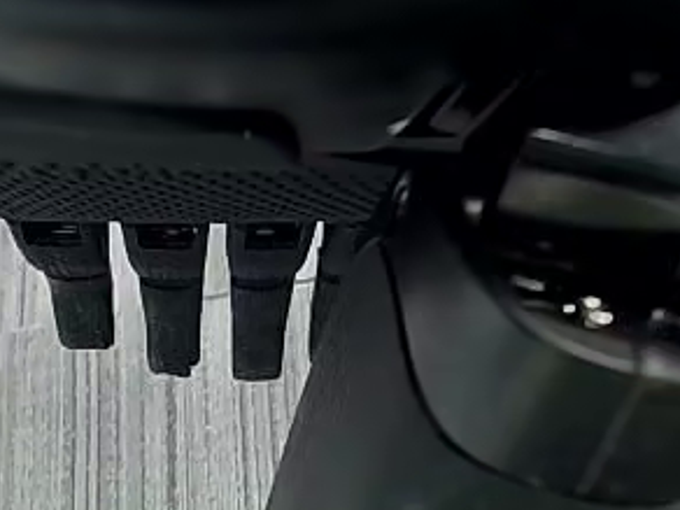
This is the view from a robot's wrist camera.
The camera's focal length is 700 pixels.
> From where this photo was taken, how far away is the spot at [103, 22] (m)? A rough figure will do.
0.05 metres
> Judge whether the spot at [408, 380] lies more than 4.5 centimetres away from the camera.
Yes
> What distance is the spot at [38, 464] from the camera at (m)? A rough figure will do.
0.49 metres
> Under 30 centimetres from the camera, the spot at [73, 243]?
Yes
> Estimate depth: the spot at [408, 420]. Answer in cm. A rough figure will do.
6 centimetres
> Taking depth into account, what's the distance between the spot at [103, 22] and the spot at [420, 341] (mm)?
37 millimetres
